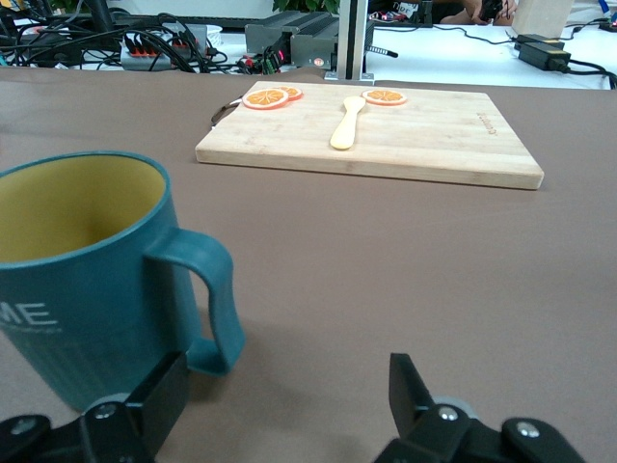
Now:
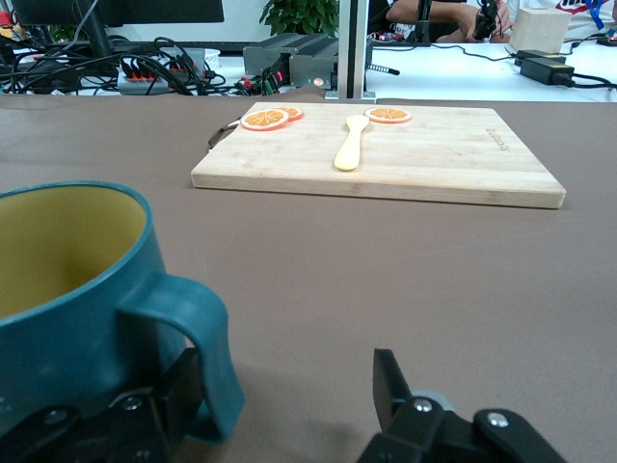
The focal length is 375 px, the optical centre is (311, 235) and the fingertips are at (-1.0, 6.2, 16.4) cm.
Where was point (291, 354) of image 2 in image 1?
[286, 310]
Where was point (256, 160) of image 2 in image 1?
[257, 138]
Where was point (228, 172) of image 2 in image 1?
[230, 148]
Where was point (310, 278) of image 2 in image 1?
[306, 246]
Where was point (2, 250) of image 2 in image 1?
[38, 207]
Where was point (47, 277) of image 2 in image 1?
[74, 233]
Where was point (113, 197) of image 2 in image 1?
[134, 165]
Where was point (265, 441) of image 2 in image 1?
[262, 377]
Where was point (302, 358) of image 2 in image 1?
[295, 313]
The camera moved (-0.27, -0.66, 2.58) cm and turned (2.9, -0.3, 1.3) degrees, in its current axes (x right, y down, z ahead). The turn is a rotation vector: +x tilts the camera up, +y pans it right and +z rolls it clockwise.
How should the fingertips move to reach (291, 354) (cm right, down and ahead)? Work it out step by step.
Match in image 1: (286, 310)
Lens distortion: small
Corrected for the turn = (286, 310) rotated by (-2.9, 0.3, -1.3) degrees = (290, 330)
Disparity in y = 330 − 354 = -24 px
Pixels from centre = 330 − 235 = 95 px
Depth = (focal length × move down − pixels from centre × move ahead) / disparity = (375 × (-0.66) − 95 × 2.58) / (-24) = (-247.5 − 245.1) / (-24) = -492.6 / (-24) = 20.5 cm
Right of the camera = (x − centre x) × depth / focal length = (291 − 311) × 20.5 / 375 = -1.1 cm
Down from the camera = (y − centre y) × depth / focal length = (354 − 235) × 20.5 / 375 = 6.5 cm
Offset = (right, down, depth) − fingertips = (-1.1, 6.5, 20.5) − (-1.0, 6.2, 16.4) = (-0.1, 0.3, 4.1) cm
If I closed now, would that point be between the fingertips? no
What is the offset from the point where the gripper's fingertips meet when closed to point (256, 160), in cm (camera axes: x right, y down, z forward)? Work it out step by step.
Match in image 1: (257, 138)
Lens distortion: small
Corrected for the turn = (257, 138) rotated by (-2.9, 0.3, -1.3) degrees = (258, 159)
Disparity in x = 258 − 256 = 2 px, too small to triangulate
Depth by eye ≈ 36.7 cm
Right of the camera = (x − centre x) × depth / focal length = (256 − 311) × 36.7 / 375 = -5.4 cm
Down from the camera = (y − centre y) × depth / focal length = (160 − 235) × 36.7 / 375 = -7.3 cm
Offset = (right, down, depth) − fingertips = (-5.4, -7.3, 36.7) − (-1.0, 6.2, 16.4) = (-4.4, -13.5, 20.3) cm
If I closed now, would that point be between the fingertips? no
